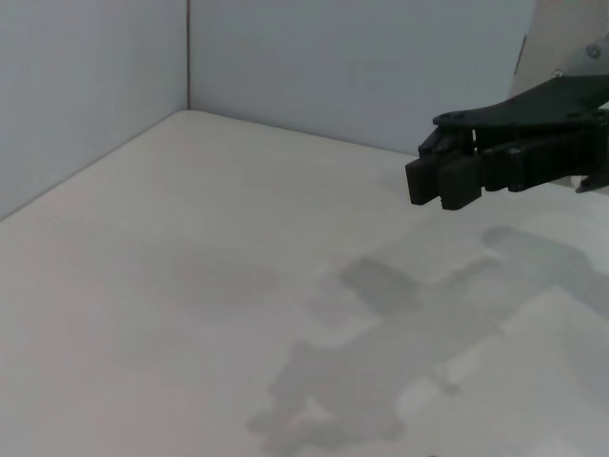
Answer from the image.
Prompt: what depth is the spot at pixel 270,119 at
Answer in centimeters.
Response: 69.7 cm

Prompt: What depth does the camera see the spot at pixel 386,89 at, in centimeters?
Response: 63.6 cm

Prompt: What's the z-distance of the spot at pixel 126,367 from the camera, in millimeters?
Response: 341 mm

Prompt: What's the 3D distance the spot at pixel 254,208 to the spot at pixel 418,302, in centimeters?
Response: 17.6 cm

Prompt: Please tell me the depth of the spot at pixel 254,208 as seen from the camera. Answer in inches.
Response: 20.6 in

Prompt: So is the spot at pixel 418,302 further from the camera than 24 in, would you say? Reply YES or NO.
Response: NO

